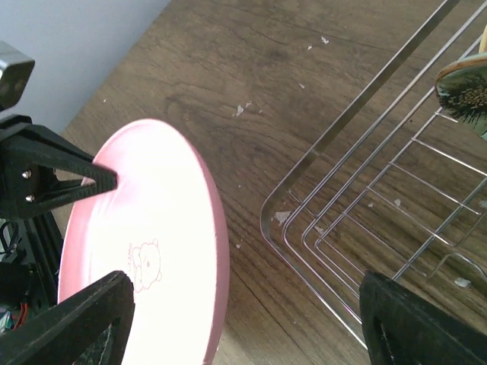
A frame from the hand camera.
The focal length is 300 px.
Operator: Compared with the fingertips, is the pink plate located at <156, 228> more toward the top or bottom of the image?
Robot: top
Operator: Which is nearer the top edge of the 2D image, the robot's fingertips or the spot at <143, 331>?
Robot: the robot's fingertips
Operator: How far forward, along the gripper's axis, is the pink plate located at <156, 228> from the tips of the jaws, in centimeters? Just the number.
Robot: 10.5
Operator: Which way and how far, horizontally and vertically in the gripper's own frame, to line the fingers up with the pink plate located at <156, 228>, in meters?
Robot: left 0.064, down 0.047
